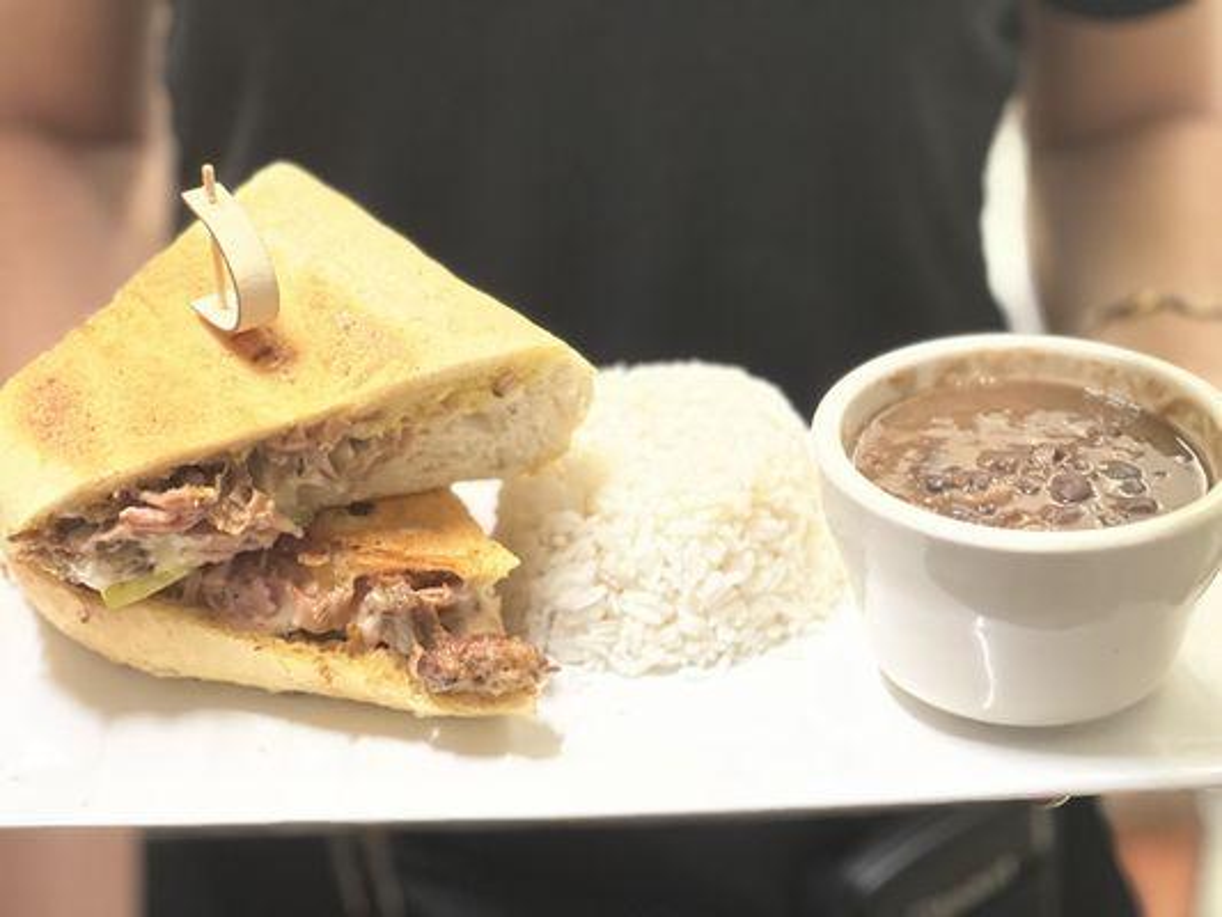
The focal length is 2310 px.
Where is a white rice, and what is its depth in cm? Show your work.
Position in the image: (672, 528)
Edges: (512, 620), (805, 450)
Span in the image = √((805 - 512)² + (620 - 450)²) = 339 px
Physical span ≈ 8.4 cm
Depth = focal length × physical span / span in the image = 2310 × 8.4 / 339 = 57.2 cm
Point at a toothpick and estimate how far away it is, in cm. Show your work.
Position in the image: (232, 260)
Edges: (207, 163), (251, 326)
Span in the image = √((251 - 207)² + (326 - 163)²) = 169 px
Physical span ≈ 3.9 cm
Depth = focal length × physical span / span in the image = 2310 × 3.9 / 169 = 53.3 cm
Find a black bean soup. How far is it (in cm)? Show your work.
Position in the image: (1032, 455)
Edges: (858, 445), (1207, 473)
Span in the image = √((1207 - 858)² + (473 - 445)²) = 350 px
Physical span ≈ 7.9 cm
Depth = focal length × physical span / span in the image = 2310 × 7.9 / 350 = 52.1 cm
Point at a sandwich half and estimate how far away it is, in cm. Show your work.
Position in the image: (331, 615)
Edges: (28, 597), (542, 656)
Span in the image = √((542 - 28)² + (656 - 597)²) = 517 px
Physical span ≈ 12.0 cm
Depth = focal length × physical span / span in the image = 2310 × 12.0 / 517 = 53.6 cm
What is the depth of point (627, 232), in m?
0.709
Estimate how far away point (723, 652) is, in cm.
55.8
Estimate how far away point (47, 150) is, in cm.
75.4
